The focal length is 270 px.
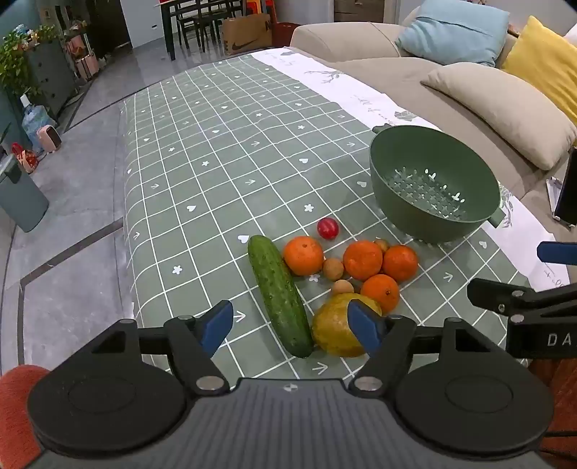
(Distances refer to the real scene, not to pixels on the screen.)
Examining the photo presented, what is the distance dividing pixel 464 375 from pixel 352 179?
38.0 centimetres

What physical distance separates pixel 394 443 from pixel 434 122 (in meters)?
0.65

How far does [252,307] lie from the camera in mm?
298

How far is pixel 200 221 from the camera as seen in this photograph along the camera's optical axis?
0.37 m

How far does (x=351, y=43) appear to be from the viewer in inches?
31.54

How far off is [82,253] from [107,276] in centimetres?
21.7

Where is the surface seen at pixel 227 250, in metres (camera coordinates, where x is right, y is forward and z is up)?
(-0.082, 0.344, -0.012)

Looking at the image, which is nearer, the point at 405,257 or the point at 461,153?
the point at 405,257

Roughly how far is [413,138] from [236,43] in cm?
240.2

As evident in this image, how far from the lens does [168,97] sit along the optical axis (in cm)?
65.4

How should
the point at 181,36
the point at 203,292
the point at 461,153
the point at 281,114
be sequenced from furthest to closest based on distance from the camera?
the point at 181,36 → the point at 281,114 → the point at 461,153 → the point at 203,292

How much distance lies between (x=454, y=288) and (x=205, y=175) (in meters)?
0.42

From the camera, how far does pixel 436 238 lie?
0.29 metres

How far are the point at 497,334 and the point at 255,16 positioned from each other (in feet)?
9.00

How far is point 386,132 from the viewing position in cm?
35.1

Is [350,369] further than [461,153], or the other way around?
[461,153]

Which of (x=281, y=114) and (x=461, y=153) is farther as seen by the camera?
(x=281, y=114)

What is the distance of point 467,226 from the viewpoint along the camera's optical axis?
0.859 feet

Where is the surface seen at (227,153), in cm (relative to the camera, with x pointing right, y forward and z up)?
(-11.3, 46.4, 15.9)

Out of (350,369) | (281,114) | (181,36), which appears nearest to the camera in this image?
(350,369)

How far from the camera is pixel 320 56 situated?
82.6 centimetres

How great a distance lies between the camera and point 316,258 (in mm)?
297

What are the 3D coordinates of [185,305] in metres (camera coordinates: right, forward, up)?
(-0.126, 0.301, -0.077)
